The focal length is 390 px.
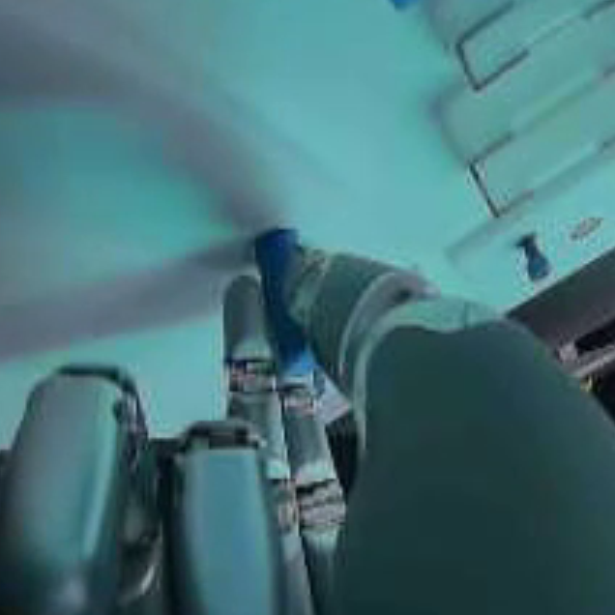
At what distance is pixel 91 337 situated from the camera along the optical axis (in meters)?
0.158

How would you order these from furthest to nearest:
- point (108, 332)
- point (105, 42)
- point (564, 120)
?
1. point (108, 332)
2. point (564, 120)
3. point (105, 42)

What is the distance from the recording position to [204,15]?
84 millimetres

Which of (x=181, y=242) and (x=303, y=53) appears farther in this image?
(x=181, y=242)

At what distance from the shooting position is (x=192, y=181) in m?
0.121

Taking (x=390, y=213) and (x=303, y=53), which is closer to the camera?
(x=303, y=53)

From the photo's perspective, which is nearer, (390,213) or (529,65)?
(529,65)

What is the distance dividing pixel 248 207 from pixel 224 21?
2.25 inches

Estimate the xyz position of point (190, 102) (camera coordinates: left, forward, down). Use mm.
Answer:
(32, 100, -44)

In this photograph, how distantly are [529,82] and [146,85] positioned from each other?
104 millimetres

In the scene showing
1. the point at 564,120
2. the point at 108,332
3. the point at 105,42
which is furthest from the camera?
the point at 108,332

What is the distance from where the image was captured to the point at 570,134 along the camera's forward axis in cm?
11.7

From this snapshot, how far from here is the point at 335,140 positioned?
0.414 feet

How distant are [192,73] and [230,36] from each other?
0.012 meters

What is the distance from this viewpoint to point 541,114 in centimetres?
10.8

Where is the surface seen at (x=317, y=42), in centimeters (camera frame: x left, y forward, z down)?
(-0.1, 9.7, -5.6)

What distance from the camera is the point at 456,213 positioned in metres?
0.176

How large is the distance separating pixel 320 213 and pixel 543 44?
90mm

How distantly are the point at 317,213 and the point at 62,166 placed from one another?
8.9cm

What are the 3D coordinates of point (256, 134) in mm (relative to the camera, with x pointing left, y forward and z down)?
(16, 116, -41)

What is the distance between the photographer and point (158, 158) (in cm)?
10.9

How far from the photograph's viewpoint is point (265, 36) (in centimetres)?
9.3
